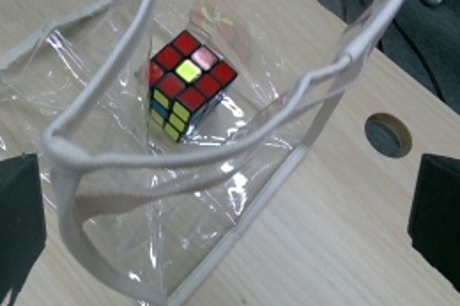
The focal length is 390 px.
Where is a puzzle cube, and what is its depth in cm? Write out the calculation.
Position in the image: (191, 75)
Opposite edges: (151, 115), (213, 52)
Apparent span = √((213 - 151)² + (115 - 52)²) = 88 px
Real span ≈ 7.3 cm
Distance from the camera = focal length × real span / apparent span = 390 × 7.3 / 88 = 32.4 cm
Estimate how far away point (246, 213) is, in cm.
31.6
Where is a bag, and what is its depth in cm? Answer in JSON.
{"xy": [53, 4], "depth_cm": 37.9}
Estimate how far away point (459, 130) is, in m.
0.393
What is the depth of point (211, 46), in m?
0.389
